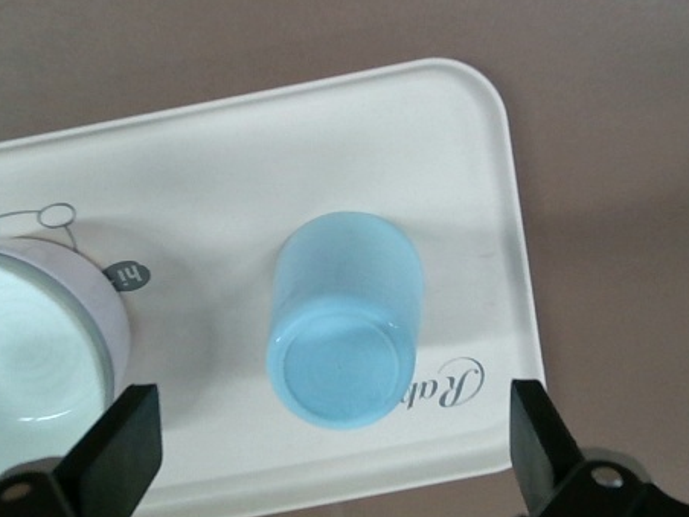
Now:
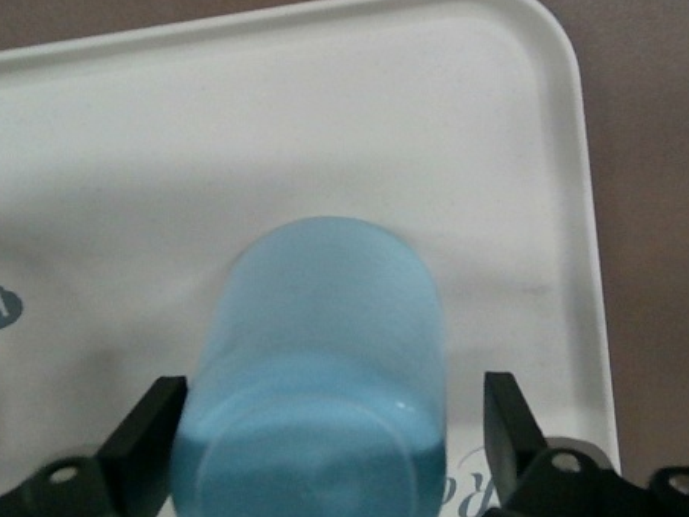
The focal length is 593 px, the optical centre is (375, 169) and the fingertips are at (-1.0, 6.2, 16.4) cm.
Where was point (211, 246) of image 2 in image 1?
[270, 232]
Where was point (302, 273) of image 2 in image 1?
[331, 249]
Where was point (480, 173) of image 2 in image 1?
[445, 180]
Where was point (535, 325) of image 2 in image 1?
[486, 278]
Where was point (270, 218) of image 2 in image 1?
[307, 214]
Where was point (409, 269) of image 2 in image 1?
[398, 244]
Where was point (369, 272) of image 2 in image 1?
[372, 247]
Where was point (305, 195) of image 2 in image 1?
[329, 199]
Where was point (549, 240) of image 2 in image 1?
[493, 222]
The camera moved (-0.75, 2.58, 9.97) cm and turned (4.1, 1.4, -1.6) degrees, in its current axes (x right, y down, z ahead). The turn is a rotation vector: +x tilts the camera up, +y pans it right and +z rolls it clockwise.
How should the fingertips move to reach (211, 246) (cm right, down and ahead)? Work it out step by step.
Match in image 1: (270, 232)
Lens distortion: small
Corrected for the turn = (270, 232) rotated by (-4.1, -1.4, 1.6) degrees = (251, 272)
Disparity in x = 251 - 211 = 40 px
Pixels from centre = 251 - 375 = -124 px
Depth = (focal length * move right - pixels from centre * move ahead) / disparity = (593 * (-0.75) - (-124) * 9.97) / 40 = (-444.75 - (-1236.28)) / 40 = 791.53 / 40 = 19.8 cm
Right of the camera = (x - centre x) * depth / focal length = (211 - 375) * 19.8 / 593 = -5.5 cm
Down from the camera = (y - centre y) * depth / focal length = (246 - 169) * 19.8 / 593 = 2.6 cm
From the fingertips = (right, down, depth) - fingertips = (-5.5, 2.6, 19.8) - (-1.0, 6.2, 16.4) = (-4.5, -3.6, 3.4) cm
Between the fingers? no
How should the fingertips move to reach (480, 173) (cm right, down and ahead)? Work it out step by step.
Match in image 1: (445, 180)
Lens distortion: small
Corrected for the turn = (445, 180) rotated by (-4.1, -1.4, 1.6) degrees = (430, 224)
Disparity in y = 224 - 173 = 51 px
Pixels from centre = 224 - 169 = 55 px
Depth = (focal length * move down - pixels from centre * move ahead) / disparity = (593 * 2.58 - 55 * 9.97) / 51 = (1529.94 - 548.35) / 51 = 981.59 / 51 = 19.2 cm
Right of the camera = (x - centre x) * depth / focal length = (480 - 375) * 19.2 / 593 = 3.4 cm
Down from the camera = (y - centre y) * depth / focal length = (173 - 169) * 19.2 / 593 = 0.1 cm
From the fingertips = (right, down, depth) - fingertips = (3.4, 0.1, 19.2) - (-1.0, 6.2, 16.4) = (4.4, -6.1, 2.8) cm
Between the fingers? no
